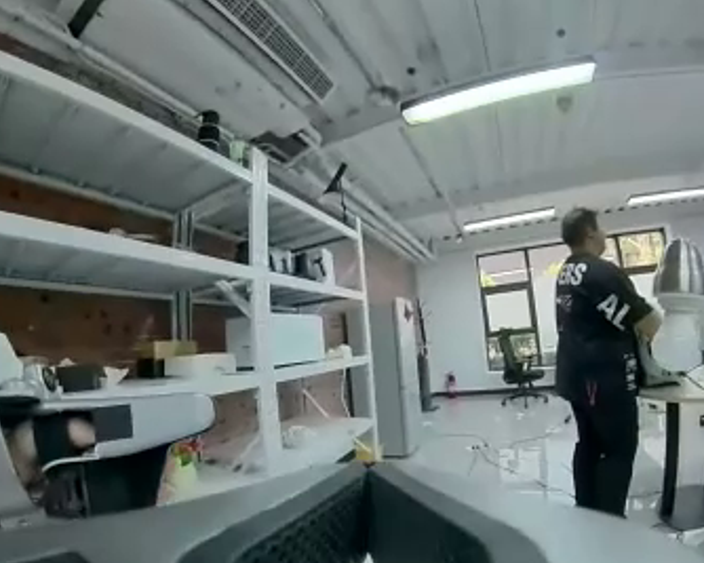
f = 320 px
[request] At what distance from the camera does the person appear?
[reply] 1.16 metres
